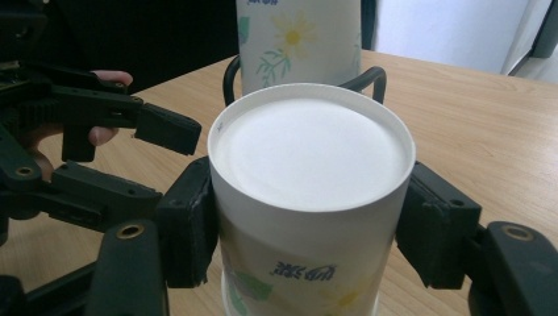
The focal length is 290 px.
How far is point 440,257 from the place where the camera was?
71mm

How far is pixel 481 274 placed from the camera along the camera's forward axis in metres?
0.066

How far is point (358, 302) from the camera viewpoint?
0.082 meters

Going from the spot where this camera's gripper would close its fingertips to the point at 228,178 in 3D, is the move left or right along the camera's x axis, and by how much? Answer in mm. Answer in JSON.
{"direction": "left", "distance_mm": 21}

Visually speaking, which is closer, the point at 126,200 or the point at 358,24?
the point at 126,200

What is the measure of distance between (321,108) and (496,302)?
0.063 metres

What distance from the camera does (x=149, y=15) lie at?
1064mm

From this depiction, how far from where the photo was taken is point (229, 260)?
3.24 inches

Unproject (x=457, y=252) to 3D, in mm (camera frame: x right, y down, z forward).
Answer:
(45, 24, 71)

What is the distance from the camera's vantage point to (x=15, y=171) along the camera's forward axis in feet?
0.325

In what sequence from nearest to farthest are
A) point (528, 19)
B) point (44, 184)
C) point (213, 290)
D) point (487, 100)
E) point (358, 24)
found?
point (44, 184), point (358, 24), point (213, 290), point (487, 100), point (528, 19)

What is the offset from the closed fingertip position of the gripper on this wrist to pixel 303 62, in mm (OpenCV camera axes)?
(2, -48, 13)

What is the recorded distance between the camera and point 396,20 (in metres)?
1.662

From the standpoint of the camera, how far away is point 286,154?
0.075 m

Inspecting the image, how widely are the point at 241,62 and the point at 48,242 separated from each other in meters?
0.233

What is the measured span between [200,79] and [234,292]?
0.474m

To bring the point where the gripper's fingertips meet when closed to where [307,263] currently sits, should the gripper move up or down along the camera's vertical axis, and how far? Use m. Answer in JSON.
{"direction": "down", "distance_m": 0.019}

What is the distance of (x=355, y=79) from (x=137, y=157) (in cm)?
28.1

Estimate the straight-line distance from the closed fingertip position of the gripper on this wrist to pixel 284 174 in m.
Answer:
0.042

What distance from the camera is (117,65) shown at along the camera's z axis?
1059 millimetres

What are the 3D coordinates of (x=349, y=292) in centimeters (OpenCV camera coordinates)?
(1.9, 3.7, 7.7)

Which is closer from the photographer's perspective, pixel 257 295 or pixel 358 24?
pixel 257 295

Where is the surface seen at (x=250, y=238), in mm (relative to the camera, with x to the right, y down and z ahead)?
(-7, 20, 69)

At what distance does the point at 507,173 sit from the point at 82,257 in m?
0.370

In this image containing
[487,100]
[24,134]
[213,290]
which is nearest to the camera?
[24,134]

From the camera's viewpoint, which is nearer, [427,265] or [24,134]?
[427,265]

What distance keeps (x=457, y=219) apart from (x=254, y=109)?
0.202ft
